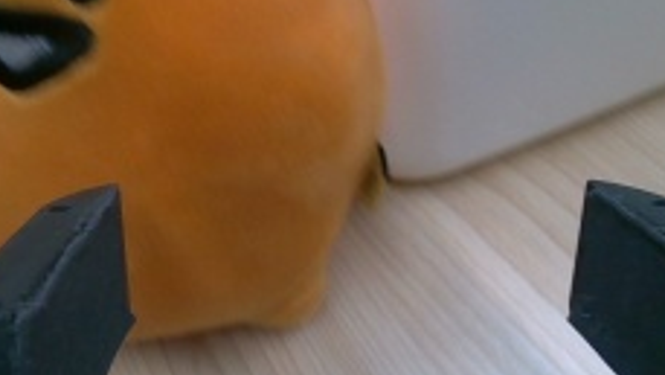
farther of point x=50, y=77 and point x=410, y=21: point x=410, y=21
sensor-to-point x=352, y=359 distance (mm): 180
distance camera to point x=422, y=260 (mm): 202
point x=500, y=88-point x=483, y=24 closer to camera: point x=483, y=24
